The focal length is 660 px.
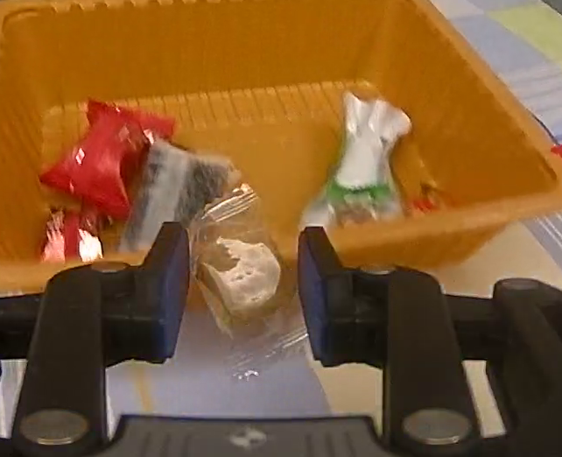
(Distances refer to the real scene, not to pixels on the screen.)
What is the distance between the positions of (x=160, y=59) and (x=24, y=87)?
0.087m

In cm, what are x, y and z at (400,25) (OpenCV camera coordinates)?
(7.8, -12.9, 40.2)

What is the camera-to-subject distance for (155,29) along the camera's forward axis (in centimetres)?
37.3

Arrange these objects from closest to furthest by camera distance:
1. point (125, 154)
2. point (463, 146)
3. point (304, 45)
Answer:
point (125, 154)
point (463, 146)
point (304, 45)

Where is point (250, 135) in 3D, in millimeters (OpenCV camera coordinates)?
(-18, -55, 386)

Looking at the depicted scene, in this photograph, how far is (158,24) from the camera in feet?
1.220

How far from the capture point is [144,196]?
1.017 ft

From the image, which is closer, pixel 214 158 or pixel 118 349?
pixel 118 349

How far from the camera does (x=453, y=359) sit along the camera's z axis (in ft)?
0.262

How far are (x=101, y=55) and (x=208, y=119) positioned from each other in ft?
0.250

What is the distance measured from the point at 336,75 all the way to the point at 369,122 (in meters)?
0.079

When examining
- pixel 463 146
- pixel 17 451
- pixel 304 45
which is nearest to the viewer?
pixel 17 451

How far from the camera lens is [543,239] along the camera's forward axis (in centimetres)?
34.6

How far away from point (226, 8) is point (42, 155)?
0.464ft

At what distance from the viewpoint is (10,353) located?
96 mm

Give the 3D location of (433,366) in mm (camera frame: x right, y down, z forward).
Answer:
(19, 18, 79)

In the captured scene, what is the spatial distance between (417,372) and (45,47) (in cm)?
34.4

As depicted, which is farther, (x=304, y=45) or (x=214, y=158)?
(x=304, y=45)

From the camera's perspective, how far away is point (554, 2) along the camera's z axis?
107.2cm

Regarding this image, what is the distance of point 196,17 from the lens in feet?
1.233

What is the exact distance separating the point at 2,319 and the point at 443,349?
0.064 metres

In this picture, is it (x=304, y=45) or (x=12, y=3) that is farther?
(x=304, y=45)

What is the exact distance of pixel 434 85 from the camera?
0.375 m
